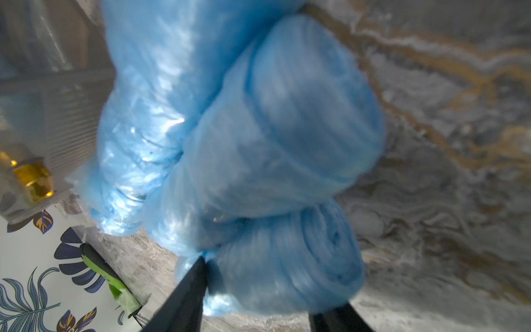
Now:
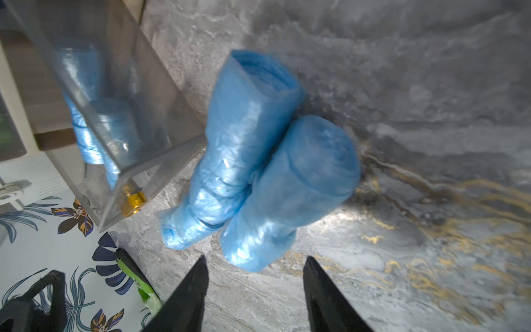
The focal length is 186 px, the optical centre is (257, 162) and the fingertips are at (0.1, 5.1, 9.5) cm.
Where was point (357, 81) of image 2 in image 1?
out of view
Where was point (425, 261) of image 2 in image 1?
[451, 213]
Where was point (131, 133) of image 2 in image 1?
out of view
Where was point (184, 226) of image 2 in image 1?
[102, 199]
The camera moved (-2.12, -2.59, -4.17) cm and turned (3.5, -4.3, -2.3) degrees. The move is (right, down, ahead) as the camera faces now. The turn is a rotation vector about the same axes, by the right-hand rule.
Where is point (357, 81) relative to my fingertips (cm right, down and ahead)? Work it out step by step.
Same point in image 1: out of view, so can't triangulate
Estimated depth ≈ 8.5 cm
Right of the camera ≈ 4.6 cm
Down from the camera ≈ -3.5 cm
From the fingertips = (right, down, depth) - fingertips = (4.6, -3.5, 8.5) - (0.1, 5.1, 9.5) = (4.5, -8.6, -1.0) cm
Is that point where the fingertips would close? no
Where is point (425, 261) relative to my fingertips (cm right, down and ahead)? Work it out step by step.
Same point in image 1: (451, 213)
Lens distortion: small
With the camera's turn undone = (451, 213) rotated by (-3.5, 4.3, 2.3) degrees = (485, 240)
Parallax in x = 485 - 425 = 60 px
Pixels from centre = 485 - 257 = 228 px
Depth = (focal length · move right - pixels from centre · move ahead) / parallax = (186 · (-2.12) - 228 · (-4.17)) / 60 = (-394.32 - (-950.76)) / 60 = 556.44 / 60 = 9.3 cm
Right of the camera ≈ 8.4 cm
Down from the camera ≈ 4.6 cm
From the fingertips = (right, down, depth) - fingertips = (8.4, 4.6, 9.3) - (0.1, 5.1, 9.5) = (8.3, -0.5, -0.2) cm
Is that point where the fingertips would close? no
